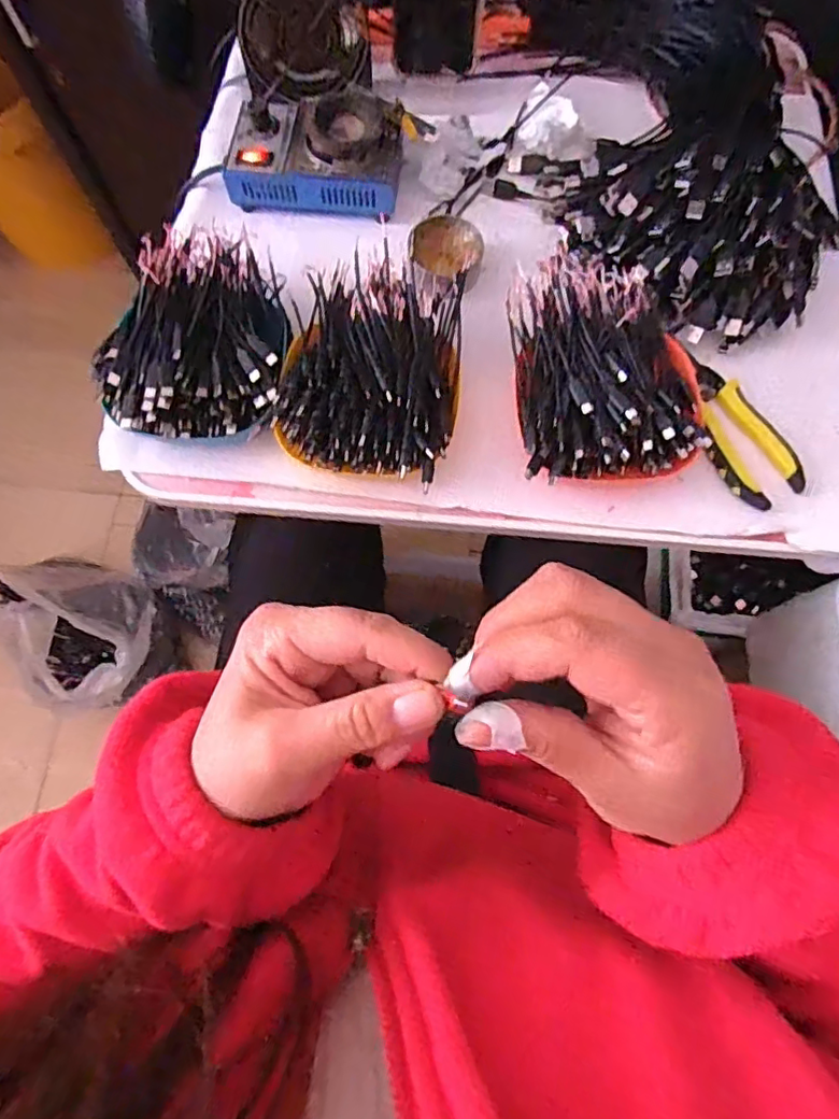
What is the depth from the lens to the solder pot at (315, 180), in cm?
55.4
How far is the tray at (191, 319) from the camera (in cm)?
48.2
